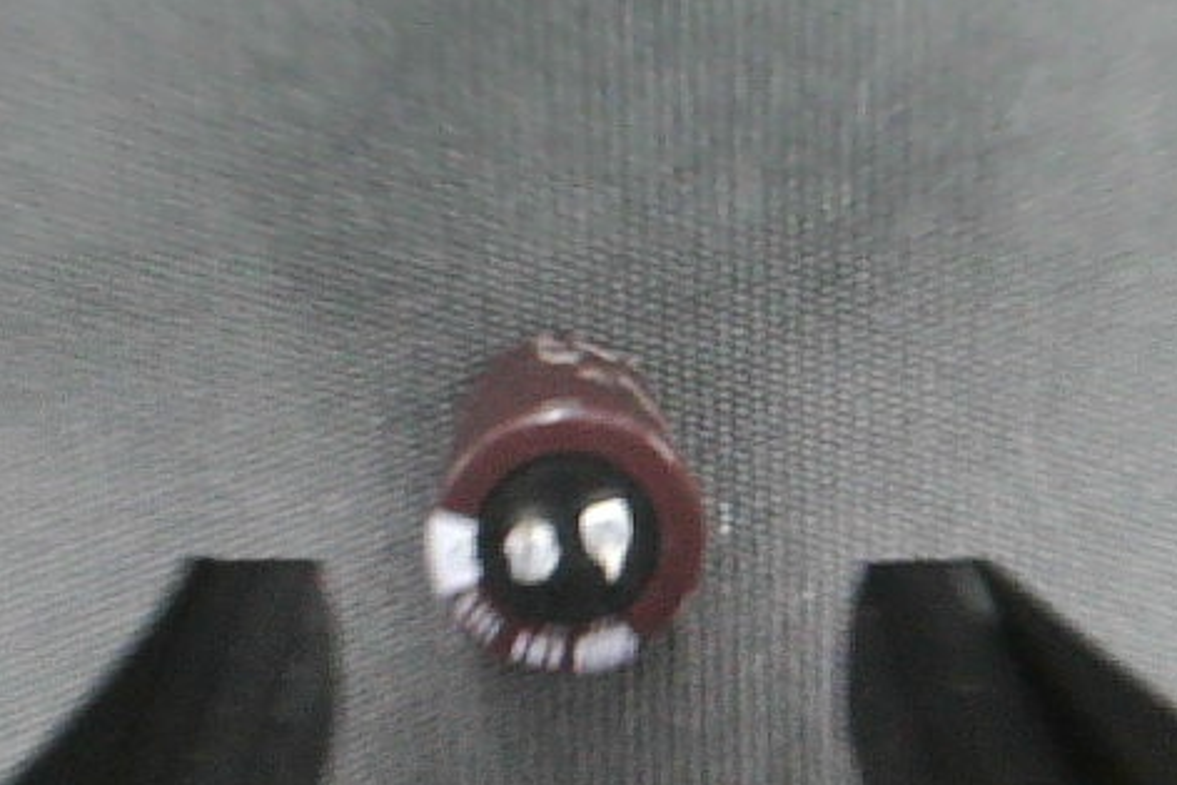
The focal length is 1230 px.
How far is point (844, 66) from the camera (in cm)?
16.5
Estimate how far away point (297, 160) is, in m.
0.162
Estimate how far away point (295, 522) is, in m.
0.170
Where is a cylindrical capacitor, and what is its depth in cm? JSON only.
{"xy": [569, 517], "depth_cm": 11.9}
